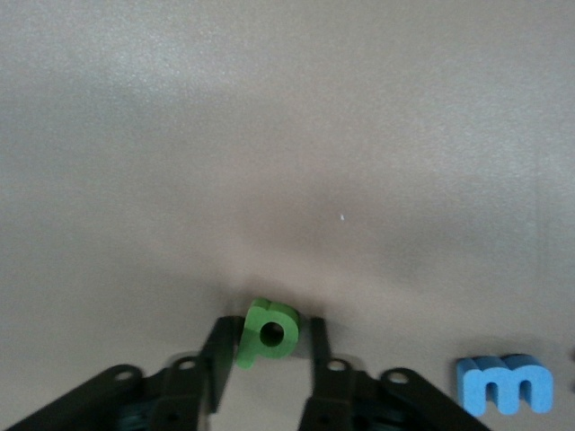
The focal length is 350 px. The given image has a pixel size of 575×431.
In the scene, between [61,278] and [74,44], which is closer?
[74,44]

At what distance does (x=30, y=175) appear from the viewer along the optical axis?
0.148 metres

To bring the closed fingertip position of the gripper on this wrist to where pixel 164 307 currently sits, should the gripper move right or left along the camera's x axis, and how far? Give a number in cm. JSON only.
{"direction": "left", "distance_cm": 4.7}

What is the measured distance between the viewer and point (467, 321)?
0.490 feet

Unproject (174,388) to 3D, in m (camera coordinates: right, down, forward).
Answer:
(-0.034, 0.049, 0.101)

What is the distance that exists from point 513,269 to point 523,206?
0.026 m

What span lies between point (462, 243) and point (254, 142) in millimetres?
94

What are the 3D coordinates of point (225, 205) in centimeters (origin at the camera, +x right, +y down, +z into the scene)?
(-2.7, -0.6, 14.5)

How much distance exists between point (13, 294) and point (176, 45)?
0.449 feet

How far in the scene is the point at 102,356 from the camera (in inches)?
6.54

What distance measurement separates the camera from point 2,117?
0.143 m

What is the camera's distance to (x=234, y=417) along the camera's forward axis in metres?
0.169

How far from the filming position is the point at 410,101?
0.131 metres

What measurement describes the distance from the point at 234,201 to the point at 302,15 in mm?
75

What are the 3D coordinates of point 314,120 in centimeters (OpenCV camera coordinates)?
(0.9, -3.8, 13.5)

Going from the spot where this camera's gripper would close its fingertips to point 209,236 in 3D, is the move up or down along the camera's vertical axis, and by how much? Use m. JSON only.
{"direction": "up", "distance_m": 0.055}

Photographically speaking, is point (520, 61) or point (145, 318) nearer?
point (520, 61)

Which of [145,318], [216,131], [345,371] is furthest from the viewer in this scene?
[145,318]

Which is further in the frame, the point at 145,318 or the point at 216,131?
the point at 145,318

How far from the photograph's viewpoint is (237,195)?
143 millimetres

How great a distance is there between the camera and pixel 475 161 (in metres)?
0.134

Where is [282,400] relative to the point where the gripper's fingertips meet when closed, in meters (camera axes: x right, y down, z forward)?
(0.007, 0.024, 0.000)

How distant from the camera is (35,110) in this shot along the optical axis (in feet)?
0.463

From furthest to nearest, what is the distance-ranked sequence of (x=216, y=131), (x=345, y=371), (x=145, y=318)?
(x=145, y=318)
(x=216, y=131)
(x=345, y=371)

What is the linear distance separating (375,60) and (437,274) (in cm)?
8.9

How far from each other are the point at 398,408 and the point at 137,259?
118 mm

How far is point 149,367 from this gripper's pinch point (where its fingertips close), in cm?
5.8
